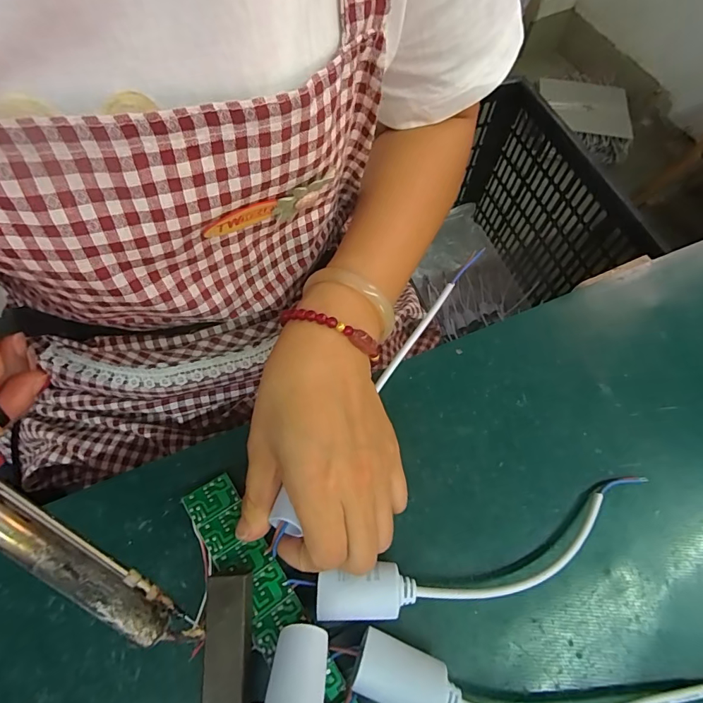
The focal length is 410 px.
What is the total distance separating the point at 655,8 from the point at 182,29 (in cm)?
181.0

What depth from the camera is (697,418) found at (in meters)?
0.284

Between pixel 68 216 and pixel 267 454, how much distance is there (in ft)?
0.451

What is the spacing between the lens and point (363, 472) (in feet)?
0.665

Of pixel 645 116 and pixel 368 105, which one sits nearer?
pixel 368 105

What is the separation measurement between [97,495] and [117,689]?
0.323ft

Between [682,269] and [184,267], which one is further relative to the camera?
[682,269]

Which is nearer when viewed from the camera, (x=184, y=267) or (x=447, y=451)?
(x=184, y=267)

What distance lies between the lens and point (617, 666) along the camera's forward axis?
0.226 meters

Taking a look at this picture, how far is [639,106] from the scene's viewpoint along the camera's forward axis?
138.7 centimetres

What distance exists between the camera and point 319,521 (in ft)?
0.635

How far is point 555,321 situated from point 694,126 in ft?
4.894

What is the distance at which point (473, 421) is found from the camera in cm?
27.6

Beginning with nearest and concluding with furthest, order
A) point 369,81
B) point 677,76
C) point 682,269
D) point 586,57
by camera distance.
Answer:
point 369,81, point 682,269, point 677,76, point 586,57

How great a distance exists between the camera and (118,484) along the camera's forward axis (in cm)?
24.8

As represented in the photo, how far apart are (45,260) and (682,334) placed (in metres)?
0.395

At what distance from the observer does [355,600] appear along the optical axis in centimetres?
21.3

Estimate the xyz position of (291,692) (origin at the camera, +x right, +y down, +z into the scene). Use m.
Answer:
(-0.025, 0.145, 0.176)

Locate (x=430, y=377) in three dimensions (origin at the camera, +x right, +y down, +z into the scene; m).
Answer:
(0.055, 0.018, 0.285)

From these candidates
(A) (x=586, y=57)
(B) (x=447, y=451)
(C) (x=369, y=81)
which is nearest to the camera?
(C) (x=369, y=81)

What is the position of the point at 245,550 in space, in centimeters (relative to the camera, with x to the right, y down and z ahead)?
(-5.8, 11.0, 22.9)

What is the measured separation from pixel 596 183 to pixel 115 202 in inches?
34.46

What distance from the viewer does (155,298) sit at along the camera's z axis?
0.216 m
